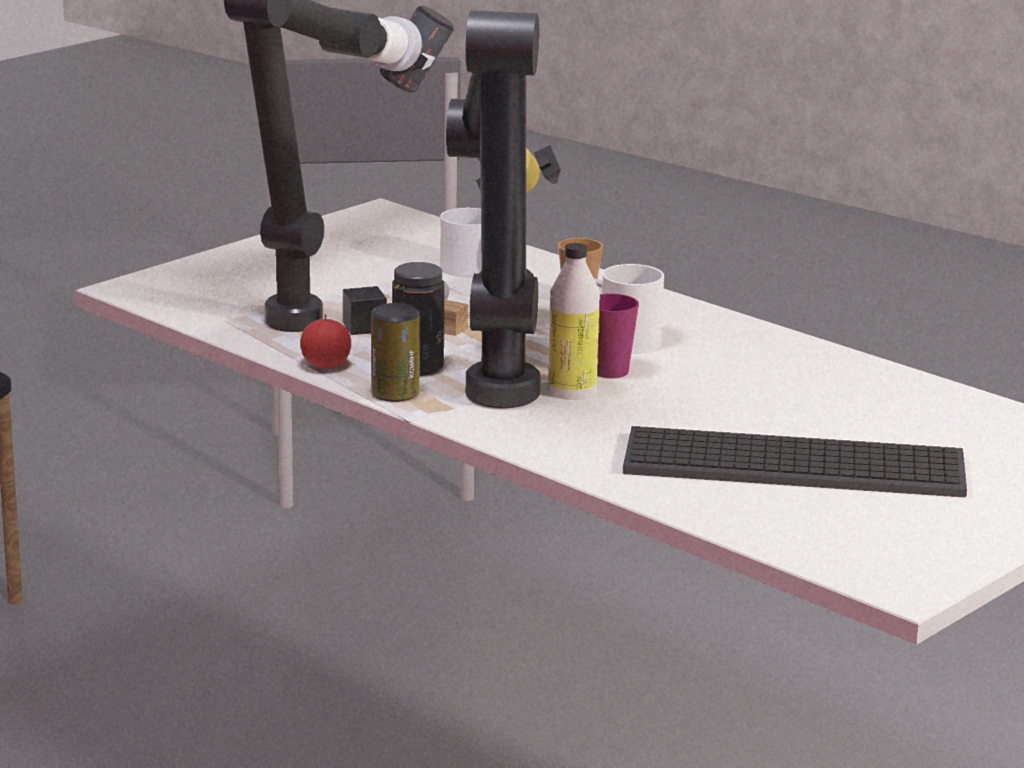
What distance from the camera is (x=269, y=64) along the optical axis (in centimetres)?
343.2

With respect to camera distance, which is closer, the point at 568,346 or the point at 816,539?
the point at 816,539

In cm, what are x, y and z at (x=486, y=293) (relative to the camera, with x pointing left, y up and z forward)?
(3.4, 12.1, 333.1)

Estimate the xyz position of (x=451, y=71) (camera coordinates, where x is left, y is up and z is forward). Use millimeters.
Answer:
(128, 664, 5291)

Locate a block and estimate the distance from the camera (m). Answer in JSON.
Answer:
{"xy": [360, 308], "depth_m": 3.602}

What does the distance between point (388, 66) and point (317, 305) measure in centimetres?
40.1

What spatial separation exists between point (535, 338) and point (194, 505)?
1.759 m

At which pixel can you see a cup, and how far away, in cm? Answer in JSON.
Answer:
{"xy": [616, 334], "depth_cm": 344.6}

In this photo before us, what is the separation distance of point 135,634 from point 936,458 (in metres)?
1.964

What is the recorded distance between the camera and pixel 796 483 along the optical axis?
3.153 metres

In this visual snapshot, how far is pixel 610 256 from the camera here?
6696mm

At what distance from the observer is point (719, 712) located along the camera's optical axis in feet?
14.554

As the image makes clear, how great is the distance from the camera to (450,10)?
7841 mm

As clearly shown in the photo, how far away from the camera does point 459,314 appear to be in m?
3.615

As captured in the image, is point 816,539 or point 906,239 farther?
point 906,239

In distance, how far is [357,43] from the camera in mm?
3613

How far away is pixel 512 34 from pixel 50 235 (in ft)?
12.680

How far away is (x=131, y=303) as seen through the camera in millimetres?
3724

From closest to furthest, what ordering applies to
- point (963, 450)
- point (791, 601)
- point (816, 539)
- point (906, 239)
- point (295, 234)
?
point (816, 539) → point (963, 450) → point (295, 234) → point (791, 601) → point (906, 239)
